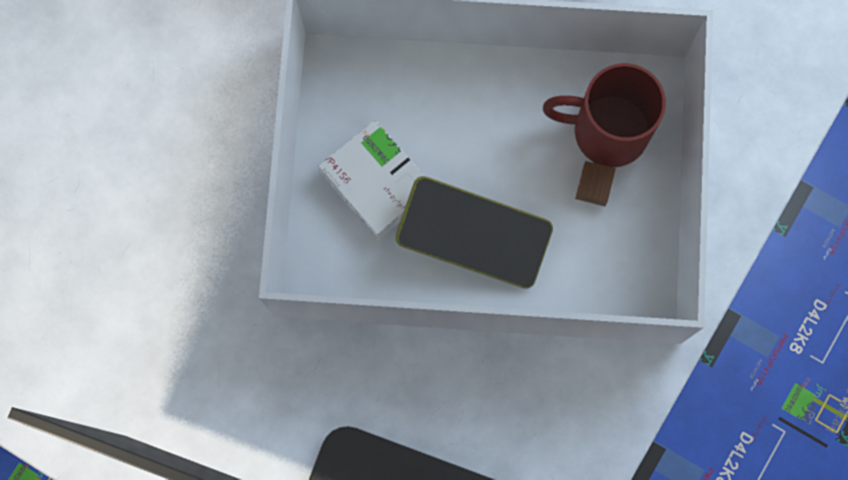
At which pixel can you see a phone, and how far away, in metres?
[474,232], 1.319 metres

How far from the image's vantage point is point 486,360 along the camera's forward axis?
133.4 cm

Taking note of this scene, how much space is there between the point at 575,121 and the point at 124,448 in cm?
62.7

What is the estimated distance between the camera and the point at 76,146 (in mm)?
1382

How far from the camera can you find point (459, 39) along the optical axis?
1386mm

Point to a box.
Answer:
(372, 178)

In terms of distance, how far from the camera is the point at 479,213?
131.8cm

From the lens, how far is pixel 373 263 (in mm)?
1351

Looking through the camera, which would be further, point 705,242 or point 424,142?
point 424,142

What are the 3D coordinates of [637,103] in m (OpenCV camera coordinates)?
(0.214, -0.137, 1.367)

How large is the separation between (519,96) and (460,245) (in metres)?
0.18

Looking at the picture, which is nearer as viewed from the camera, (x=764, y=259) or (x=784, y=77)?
(x=784, y=77)

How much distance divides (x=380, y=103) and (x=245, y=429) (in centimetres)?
35.3

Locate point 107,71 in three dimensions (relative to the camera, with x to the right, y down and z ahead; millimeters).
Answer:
(-324, -173, 1397)

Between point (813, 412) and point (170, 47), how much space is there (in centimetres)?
119.7

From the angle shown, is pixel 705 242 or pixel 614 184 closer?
pixel 705 242

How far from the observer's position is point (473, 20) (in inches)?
52.35

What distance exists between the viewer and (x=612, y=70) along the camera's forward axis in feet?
4.24

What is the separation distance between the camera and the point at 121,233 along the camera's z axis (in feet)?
4.47
